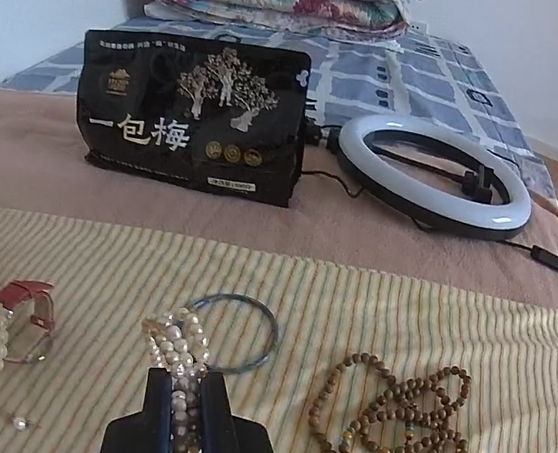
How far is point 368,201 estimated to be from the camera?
461 mm

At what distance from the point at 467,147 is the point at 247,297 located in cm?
41.6

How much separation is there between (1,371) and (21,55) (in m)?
0.771

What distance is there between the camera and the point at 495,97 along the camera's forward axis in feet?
3.048

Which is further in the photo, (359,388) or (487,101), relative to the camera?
(487,101)

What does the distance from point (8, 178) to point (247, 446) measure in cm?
45.6

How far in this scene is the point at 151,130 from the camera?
419 mm

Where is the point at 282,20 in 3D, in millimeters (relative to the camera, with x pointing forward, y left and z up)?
(1057, -33, 530)

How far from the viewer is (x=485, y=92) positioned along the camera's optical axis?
946 mm

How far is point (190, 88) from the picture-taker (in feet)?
1.319

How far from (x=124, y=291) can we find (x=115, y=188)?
0.477ft

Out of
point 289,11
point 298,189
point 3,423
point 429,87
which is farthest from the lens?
point 289,11

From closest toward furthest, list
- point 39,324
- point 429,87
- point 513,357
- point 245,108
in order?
point 39,324 → point 513,357 → point 245,108 → point 429,87

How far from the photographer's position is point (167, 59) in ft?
1.296

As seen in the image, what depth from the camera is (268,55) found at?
37.4cm

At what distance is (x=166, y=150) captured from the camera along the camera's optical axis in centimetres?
42.3

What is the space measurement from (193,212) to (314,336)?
172 millimetres

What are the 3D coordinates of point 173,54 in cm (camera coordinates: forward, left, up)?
(39.3, 9.4, 16.6)

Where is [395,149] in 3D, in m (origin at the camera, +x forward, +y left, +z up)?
(0.560, -0.155, 0.101)

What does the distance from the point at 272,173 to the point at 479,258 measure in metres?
0.224

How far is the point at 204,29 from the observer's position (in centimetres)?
101.2

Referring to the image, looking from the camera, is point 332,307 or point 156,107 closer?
point 332,307

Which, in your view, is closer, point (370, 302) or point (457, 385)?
point (457, 385)
